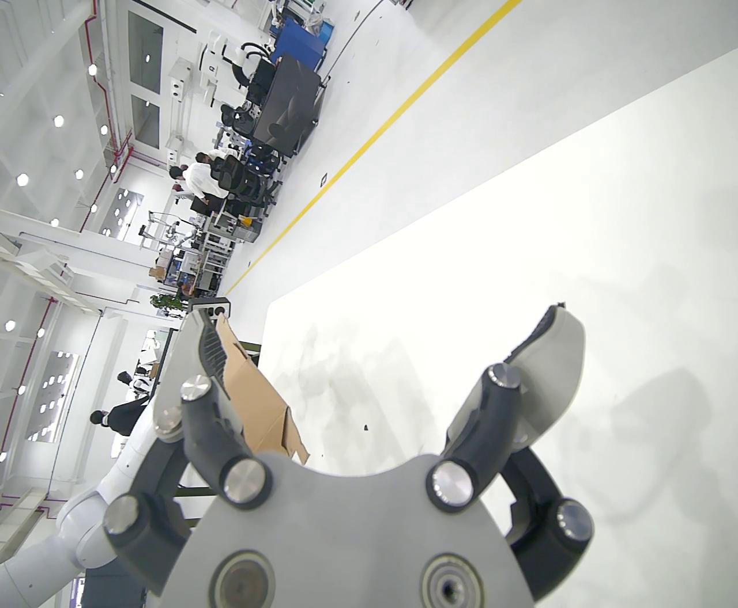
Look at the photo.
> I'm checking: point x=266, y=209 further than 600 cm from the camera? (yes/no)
no
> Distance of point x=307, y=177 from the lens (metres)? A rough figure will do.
2.72 m
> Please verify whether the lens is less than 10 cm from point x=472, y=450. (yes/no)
yes
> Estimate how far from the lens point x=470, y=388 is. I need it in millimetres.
267 mm
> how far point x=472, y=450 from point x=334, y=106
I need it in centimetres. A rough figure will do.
326 cm
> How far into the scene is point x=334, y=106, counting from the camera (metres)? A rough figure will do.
2.70 m
